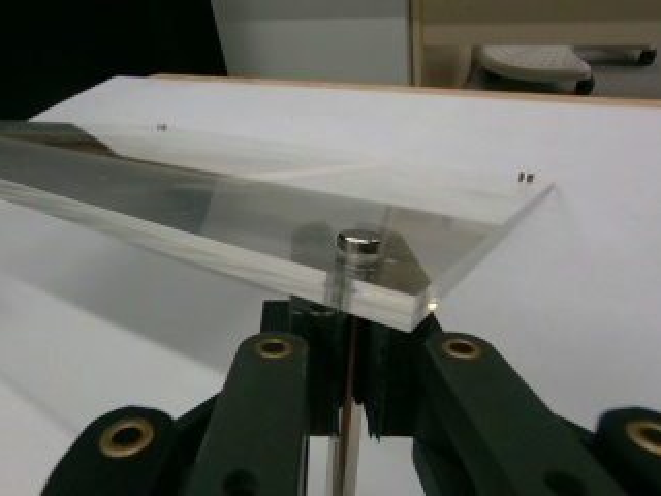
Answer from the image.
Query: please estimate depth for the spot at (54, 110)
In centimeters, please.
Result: 51.5 centimeters
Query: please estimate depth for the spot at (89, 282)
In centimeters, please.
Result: 25.3 centimeters
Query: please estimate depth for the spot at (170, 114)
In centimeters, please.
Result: 44.3 centimeters
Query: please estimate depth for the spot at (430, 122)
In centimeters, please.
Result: 34.8 centimeters
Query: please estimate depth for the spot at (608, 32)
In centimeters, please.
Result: 114.2 centimeters
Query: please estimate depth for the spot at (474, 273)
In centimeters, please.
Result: 22.1 centimeters
